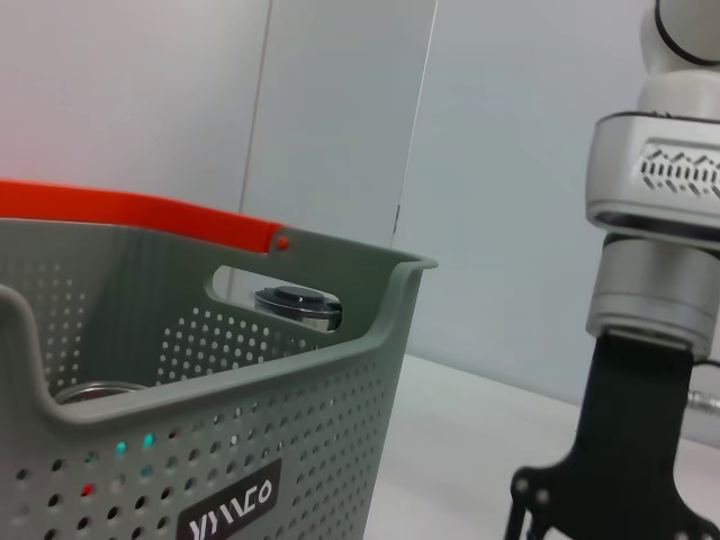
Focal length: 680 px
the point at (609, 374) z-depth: 345 mm
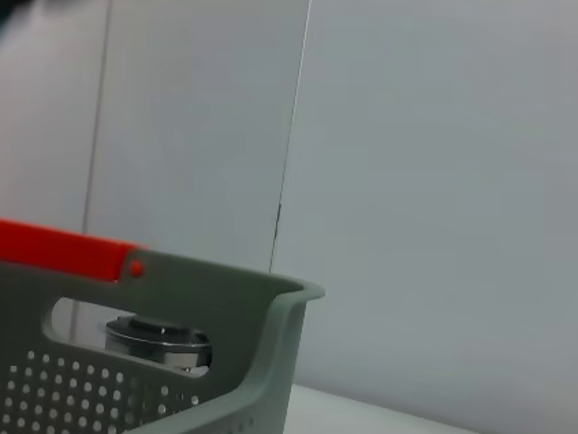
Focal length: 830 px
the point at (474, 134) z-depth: 912 mm
